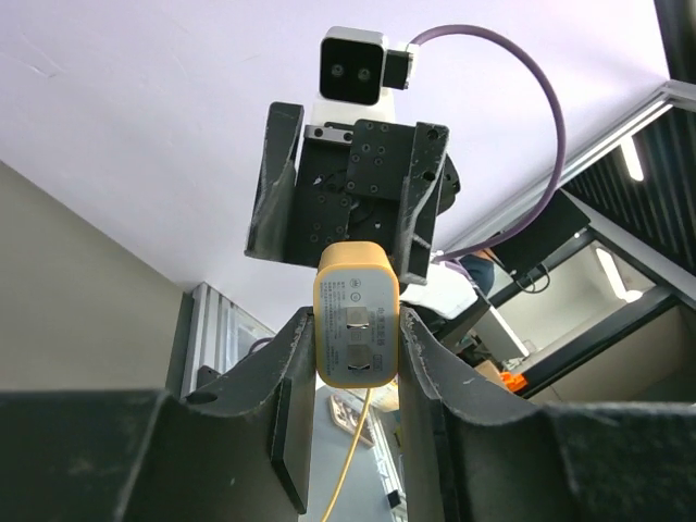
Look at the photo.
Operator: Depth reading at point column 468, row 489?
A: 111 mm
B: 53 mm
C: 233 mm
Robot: B
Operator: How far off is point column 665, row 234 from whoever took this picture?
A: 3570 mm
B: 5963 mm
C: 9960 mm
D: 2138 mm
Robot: A
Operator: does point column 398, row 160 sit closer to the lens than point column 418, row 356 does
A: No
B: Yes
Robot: A
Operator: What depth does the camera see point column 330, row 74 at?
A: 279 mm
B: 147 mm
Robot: A
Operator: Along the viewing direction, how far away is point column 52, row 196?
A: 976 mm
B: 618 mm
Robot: B
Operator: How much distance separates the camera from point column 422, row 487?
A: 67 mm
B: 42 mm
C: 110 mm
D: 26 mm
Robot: A
